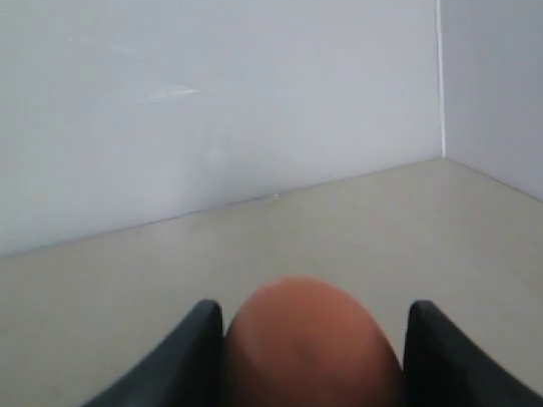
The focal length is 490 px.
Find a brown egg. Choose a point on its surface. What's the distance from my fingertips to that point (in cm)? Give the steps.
Where the fingertips would meet: pixel (316, 336), depth ≈ 12.0 cm
Brown egg: pixel (313, 395), depth ≈ 8.8 cm
Ahead = object depth - fingertip depth = 8.8 - 12.0 = -3.2 cm
Right of the fingertips ≈ 0.0 cm
Down from the fingertips ≈ 0.2 cm
Distance = √(ahead² + right² + down²) = √((-3.2)² + 0.0² + 0.2²) = 3.2 cm
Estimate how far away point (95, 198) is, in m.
0.55
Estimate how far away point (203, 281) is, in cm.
42.9
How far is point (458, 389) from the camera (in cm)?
8.4
